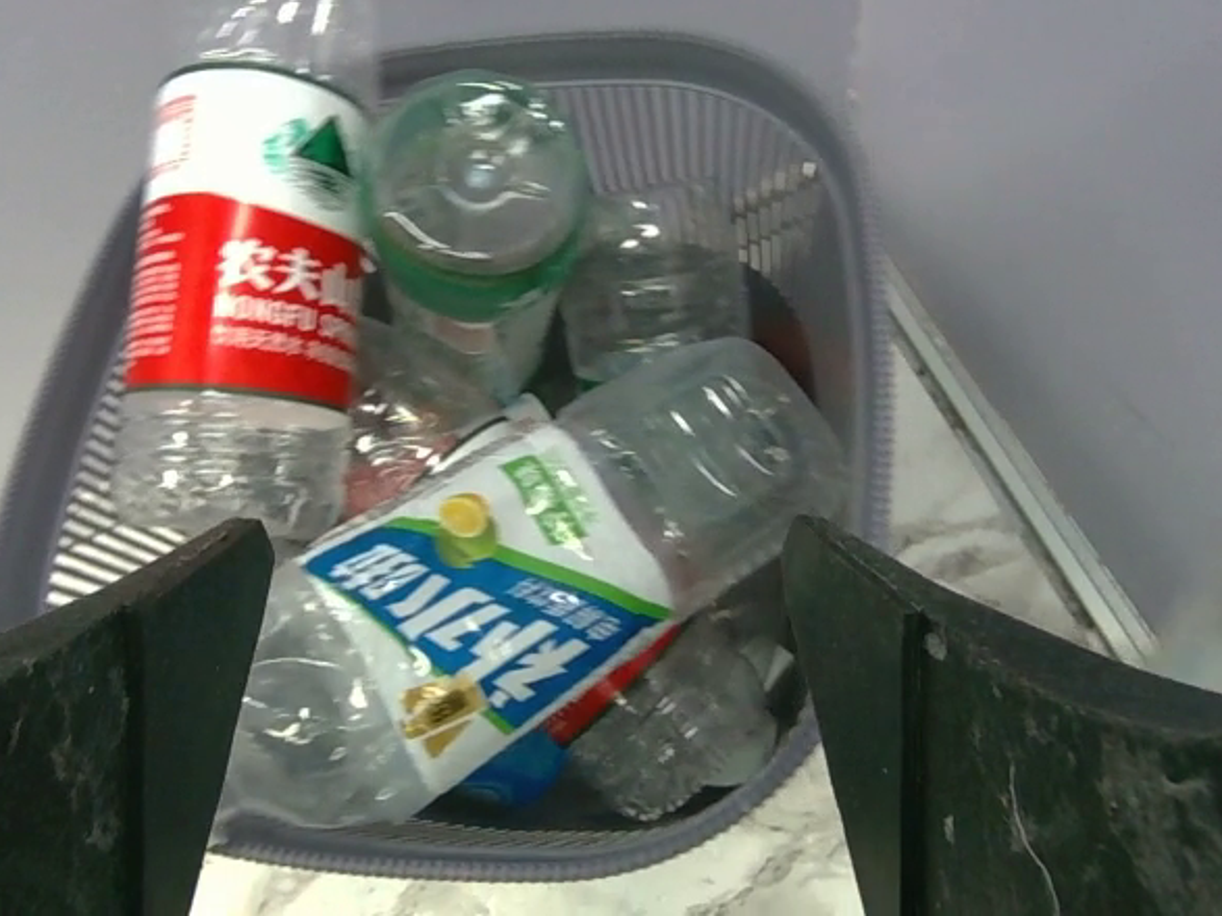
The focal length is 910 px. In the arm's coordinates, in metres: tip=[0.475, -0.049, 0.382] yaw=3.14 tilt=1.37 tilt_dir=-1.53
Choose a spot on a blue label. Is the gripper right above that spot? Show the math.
Blue label: pixel (515, 623)
Spot straight below the gripper: (603, 638)
Error right in the image ~ -0.018 m
Error up in the image ~ 0.001 m
Image right, in the arm's axes = (cos(yaw), sin(yaw)) = (cos(3.14), sin(3.14)) = (-1.000, 0.002)
Image up, in the arm's axes = (-sin(yaw), cos(yaw)) = (-0.002, -1.000)
Move = error right * image right + error up * image up = -0.018 * (-1.000, 0.002) + 0.001 * (-0.002, -1.000) = (0.018, -0.001) m
New position = tip + move = (0.475, -0.049) + (0.018, -0.001) = (0.493, -0.050) m
Length of the move = sqrt(0.018**2 + (-0.001)**2) = 0.018 m
Lined up (within 0.02 m)? 0.018 < 0.02, so yes
